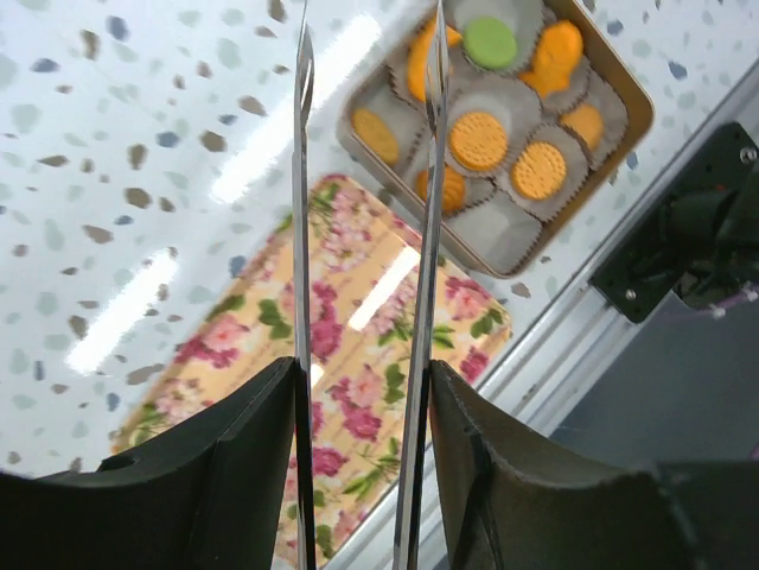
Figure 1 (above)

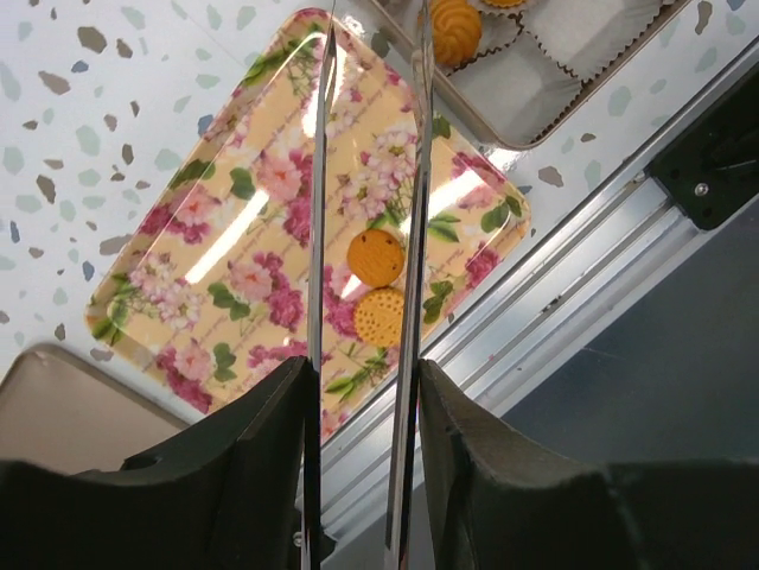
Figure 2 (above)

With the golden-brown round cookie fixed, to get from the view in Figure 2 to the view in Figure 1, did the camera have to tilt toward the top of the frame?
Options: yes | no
no
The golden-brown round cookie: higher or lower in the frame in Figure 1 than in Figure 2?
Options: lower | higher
higher
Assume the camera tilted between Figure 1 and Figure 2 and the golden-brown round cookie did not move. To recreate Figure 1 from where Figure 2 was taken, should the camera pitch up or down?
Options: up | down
down
